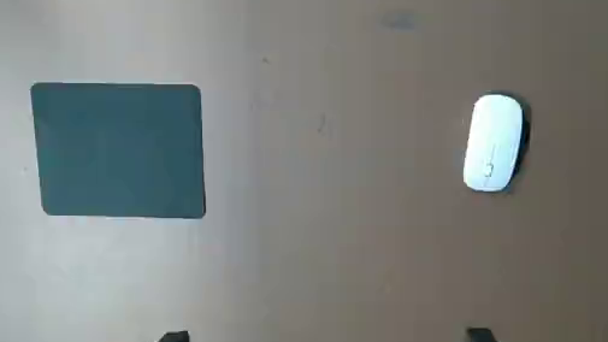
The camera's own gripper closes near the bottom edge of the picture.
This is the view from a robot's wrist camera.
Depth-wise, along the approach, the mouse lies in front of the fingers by 38.0 centimeters.
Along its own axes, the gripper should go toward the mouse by 16.1 centimeters right and 4.3 centimeters up.
